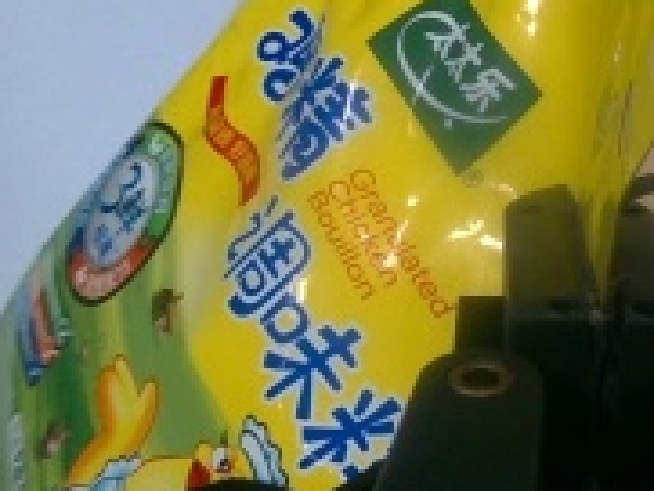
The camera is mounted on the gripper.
Q1. Give me the range from the camera to the point at [319, 297]. [mm] No need to be exact.
A1. It's roughly 113 millimeters from the lens.

Q2. How much distance separates the camera from the point at [572, 117] (mm)? No need to be exact.
A2. I'd say 105 millimeters.

Q3. Range to the yellow pouch at [327, 258] (mm)? No need to be exact.
A3. 114 millimeters or so.

Q4. Give me the depth of the point at [207, 333]. [mm] No need to be exact.
A4. Approximately 127 millimeters.

Q5. What's the camera's distance to the point at [543, 196] (mm)? No need to be exact.
A5. The camera is 104 millimeters from the point at [543, 196].

Q6. Could you tell me how far apart the point at [543, 196] and the yellow pouch at [327, 258] really are (mm)? No need to be exact.
A6. They're about 32 millimeters apart.

Q7. I'd like the distance from the camera to the point at [319, 211]. [mm] No need to be exact.
A7. The depth is 117 millimeters.

Q8. How far back from the lens is the point at [327, 276] (mm)? No need to be exact.
A8. I'd estimate 113 millimeters.

